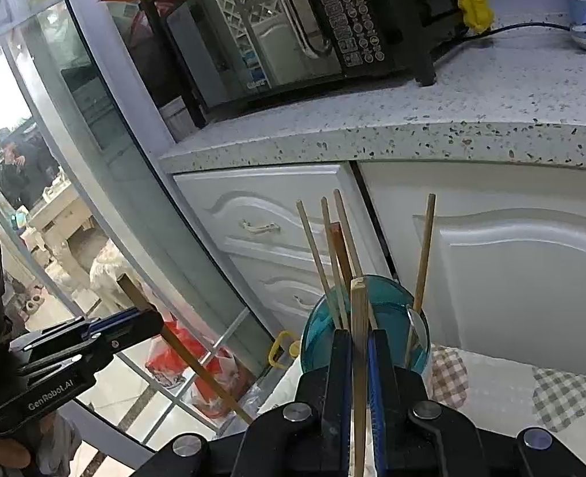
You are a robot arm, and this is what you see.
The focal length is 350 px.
Compared with point (x=85, y=357), is point (x=435, y=142) farther from the camera? Reply YES or NO.
YES
Estimate the camera's range to point (x=211, y=105). Measure in millimetres. Digits only.
672
Okay, how far behind point (x=502, y=461) does point (x=279, y=197) sit in millimetres? Digits only.
466
Is the distance from the camera to point (x=498, y=348) greater than the distance to point (x=107, y=192)? Reply YES or NO.
NO
What is the Euclidean distance between point (x=85, y=357) and point (x=502, y=461) in millimetres? Digits only.
209
